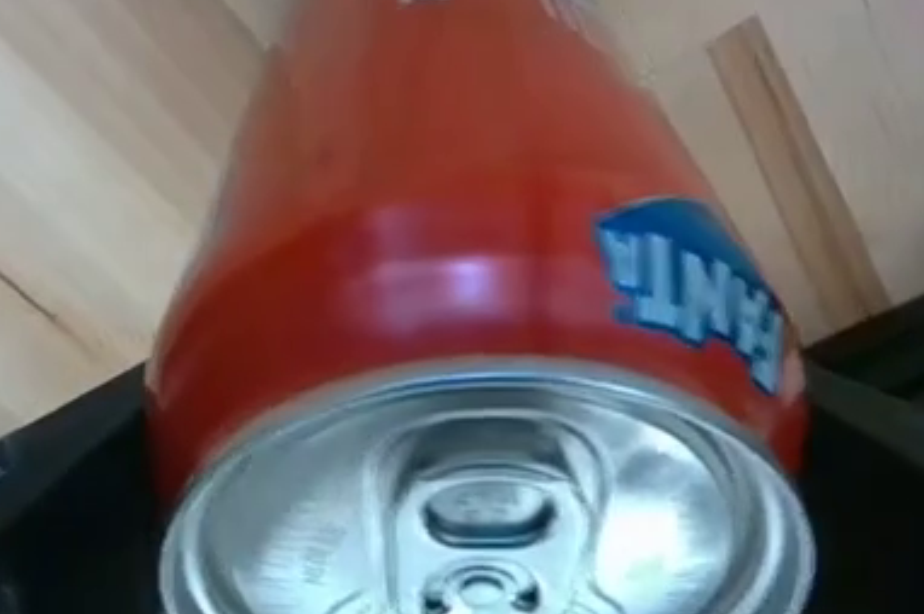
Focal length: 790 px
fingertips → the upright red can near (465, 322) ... 2 in
